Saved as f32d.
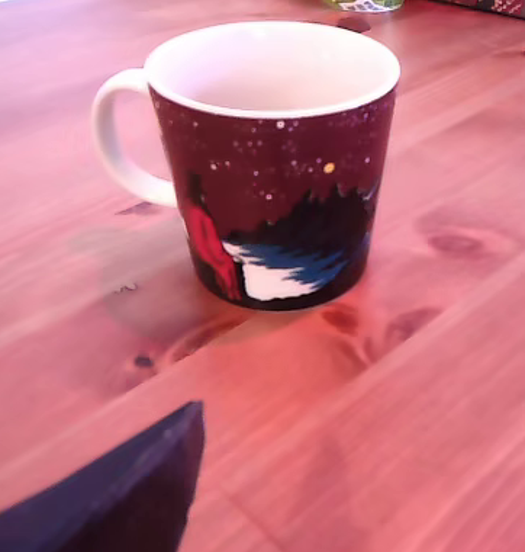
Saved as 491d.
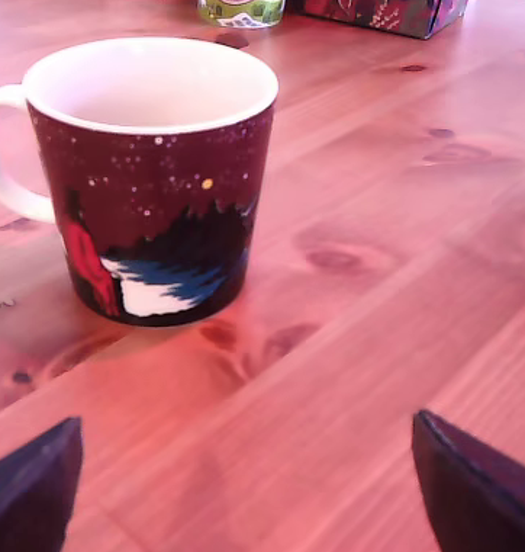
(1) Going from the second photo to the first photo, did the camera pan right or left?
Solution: Left.
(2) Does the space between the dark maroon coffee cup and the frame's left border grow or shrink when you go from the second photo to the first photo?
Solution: Grow.
